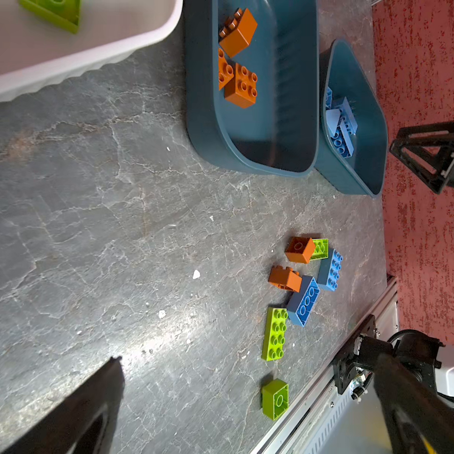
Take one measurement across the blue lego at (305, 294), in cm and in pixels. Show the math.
Actual size ~ 7.1 cm
Opposite edges: (292, 323), (313, 277)
Size in the image = sqrt((313 - 292)**2 + (323 - 277)**2) = 51 px
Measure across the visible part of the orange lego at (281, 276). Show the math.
Actual size ~ 4.4 cm
Opposite edges: (270, 274), (301, 282)
Size in the image = sqrt((301 - 270)**2 + (282 - 274)**2) = 32 px
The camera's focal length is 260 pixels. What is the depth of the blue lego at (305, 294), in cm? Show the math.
Distance from the camera = focal length * actual size / size in the image = 260 * 7.1 / 51 = 36.2 cm
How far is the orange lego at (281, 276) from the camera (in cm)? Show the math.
Distance from the camera = focal length * actual size / size in the image = 260 * 4.4 / 32 = 35.8 cm
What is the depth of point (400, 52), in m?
0.662
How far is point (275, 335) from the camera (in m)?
0.350
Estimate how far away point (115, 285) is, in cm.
21.3
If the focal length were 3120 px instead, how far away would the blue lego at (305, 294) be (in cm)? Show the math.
Distance from the camera = focal length * actual size / size in the image = 3120 * 7.1 / 51 = 434.4 cm
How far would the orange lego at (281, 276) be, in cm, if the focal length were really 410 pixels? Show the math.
Distance from the camera = focal length * actual size / size in the image = 410 * 4.4 / 32 = 56.4 cm
